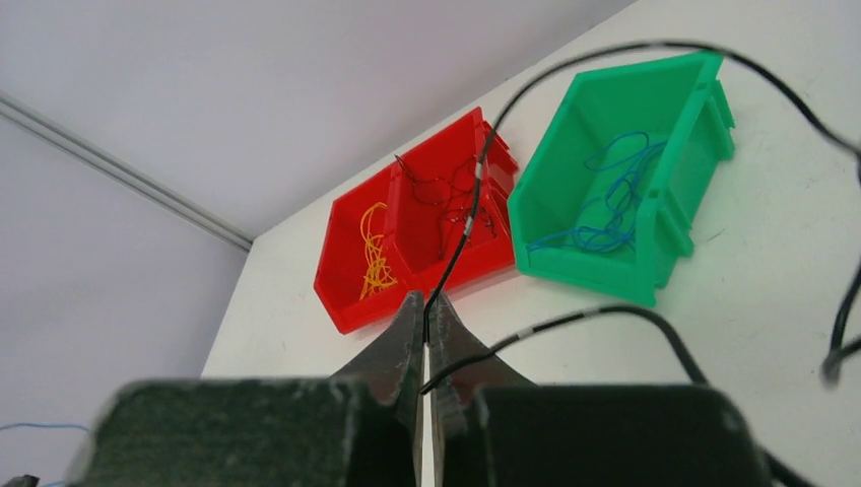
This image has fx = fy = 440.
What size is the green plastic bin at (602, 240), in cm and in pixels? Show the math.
Real size ~ 18.5 cm
Edge pixels: (576, 285), (669, 58)
Size in the image = sqrt((669 - 576)**2 + (285 - 58)**2) = 245 px
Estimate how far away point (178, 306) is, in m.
0.844
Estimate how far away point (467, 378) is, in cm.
7.7
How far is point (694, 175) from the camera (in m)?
0.319
